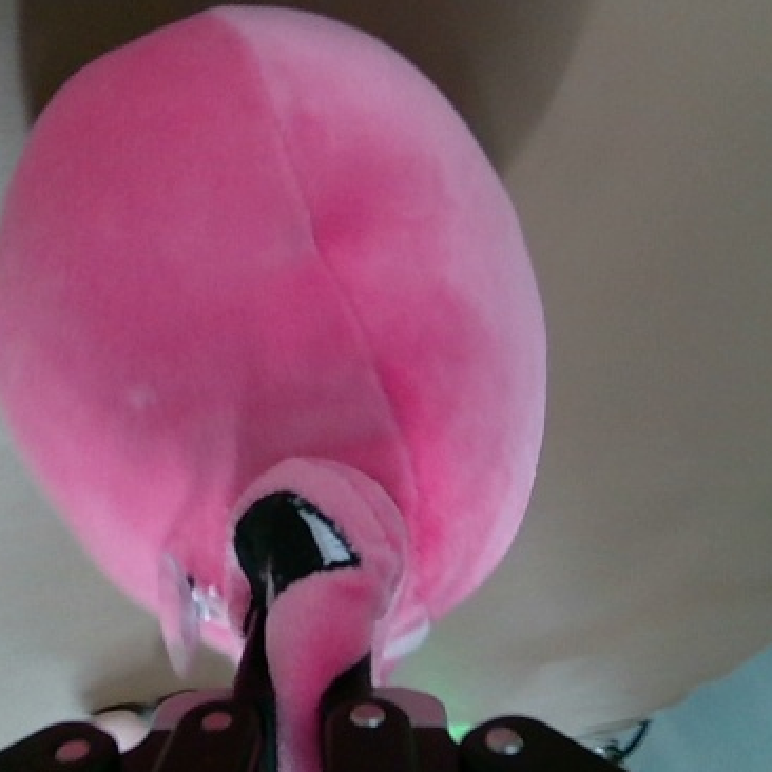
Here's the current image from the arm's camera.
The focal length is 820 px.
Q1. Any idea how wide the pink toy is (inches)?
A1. That'd be about 4.5 in.

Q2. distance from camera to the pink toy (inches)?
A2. The pink toy sits about 5.9 in away.

